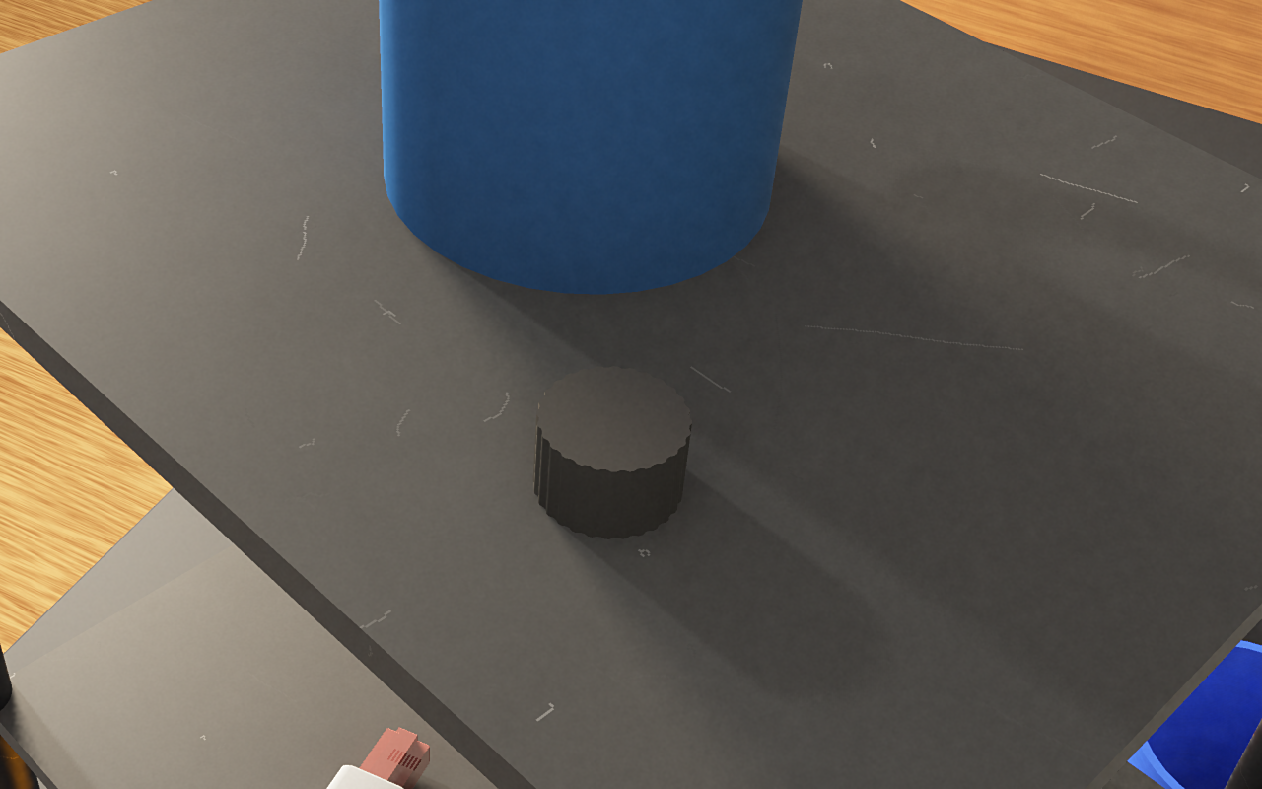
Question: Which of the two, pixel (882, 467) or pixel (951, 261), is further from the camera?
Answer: pixel (951, 261)

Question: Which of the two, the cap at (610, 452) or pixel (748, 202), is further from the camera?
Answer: pixel (748, 202)

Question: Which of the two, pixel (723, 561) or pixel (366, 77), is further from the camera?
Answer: pixel (366, 77)

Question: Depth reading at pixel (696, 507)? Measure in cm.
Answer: approx. 24.4 centimeters

